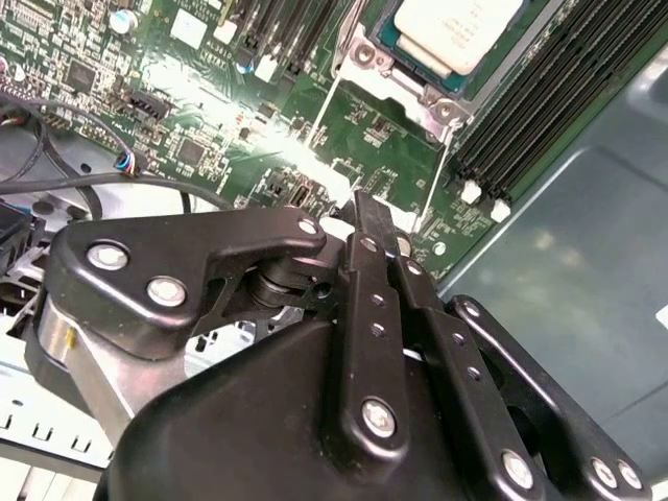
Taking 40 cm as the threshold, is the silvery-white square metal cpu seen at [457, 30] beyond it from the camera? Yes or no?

No.

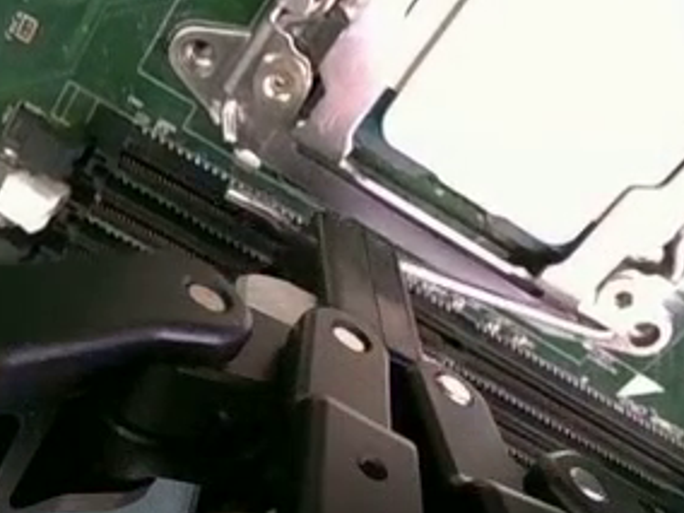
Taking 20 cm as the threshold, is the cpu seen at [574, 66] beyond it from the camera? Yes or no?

No.

